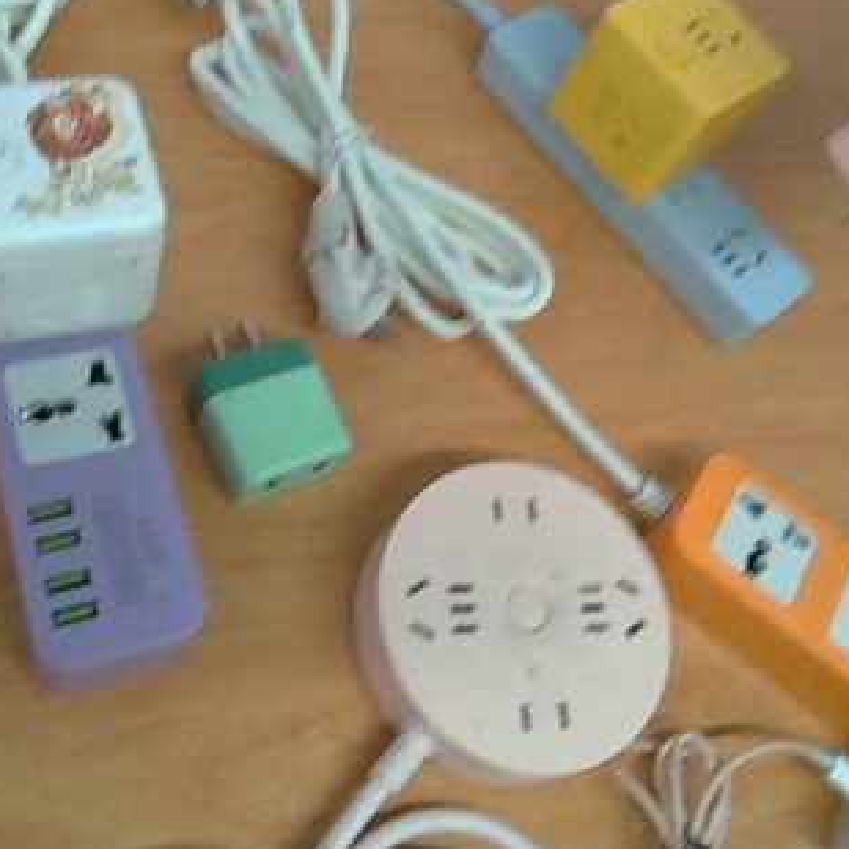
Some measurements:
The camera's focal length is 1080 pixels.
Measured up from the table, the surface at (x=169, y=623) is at 0.03m.
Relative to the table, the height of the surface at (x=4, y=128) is 0.09m.
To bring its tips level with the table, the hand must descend 0.25m.
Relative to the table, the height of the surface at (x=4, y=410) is 0.03m.
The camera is 0.34m above the table.
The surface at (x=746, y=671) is 0.00m above the table.
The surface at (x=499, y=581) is 0.03m above the table.
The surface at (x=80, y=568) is 0.03m above the table.
